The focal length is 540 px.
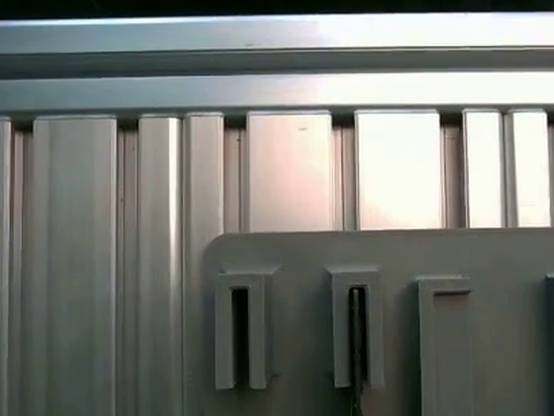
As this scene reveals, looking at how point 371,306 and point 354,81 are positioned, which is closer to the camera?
point 371,306

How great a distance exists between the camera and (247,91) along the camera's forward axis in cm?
20.1

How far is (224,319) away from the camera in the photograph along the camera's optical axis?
0.164m

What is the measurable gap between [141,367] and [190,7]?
3.349ft

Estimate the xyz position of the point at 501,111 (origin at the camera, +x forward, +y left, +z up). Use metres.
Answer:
(0.196, -0.083, 0.035)

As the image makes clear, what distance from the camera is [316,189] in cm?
19.4

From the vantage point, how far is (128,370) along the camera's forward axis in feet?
0.627

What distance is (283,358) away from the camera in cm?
18.2

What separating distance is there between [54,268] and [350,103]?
12.2 cm

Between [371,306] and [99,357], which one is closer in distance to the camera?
[371,306]

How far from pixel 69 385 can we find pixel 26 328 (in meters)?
0.026

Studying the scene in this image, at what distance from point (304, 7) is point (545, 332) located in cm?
100.9

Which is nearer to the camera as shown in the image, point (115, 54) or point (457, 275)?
point (457, 275)

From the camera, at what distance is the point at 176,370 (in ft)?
0.622

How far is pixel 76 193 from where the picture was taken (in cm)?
20.2

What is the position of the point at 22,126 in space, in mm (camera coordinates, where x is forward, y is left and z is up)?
(209, 94, 30)

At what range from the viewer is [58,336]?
19.5 cm

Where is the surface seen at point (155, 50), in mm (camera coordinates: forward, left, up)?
(205, 44, 57)

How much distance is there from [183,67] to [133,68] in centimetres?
1.9

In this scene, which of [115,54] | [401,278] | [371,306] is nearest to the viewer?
[371,306]

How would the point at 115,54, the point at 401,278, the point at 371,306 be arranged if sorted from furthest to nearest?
the point at 115,54
the point at 401,278
the point at 371,306

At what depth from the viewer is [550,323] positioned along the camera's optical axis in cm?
17.4

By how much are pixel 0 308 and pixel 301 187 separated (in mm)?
117
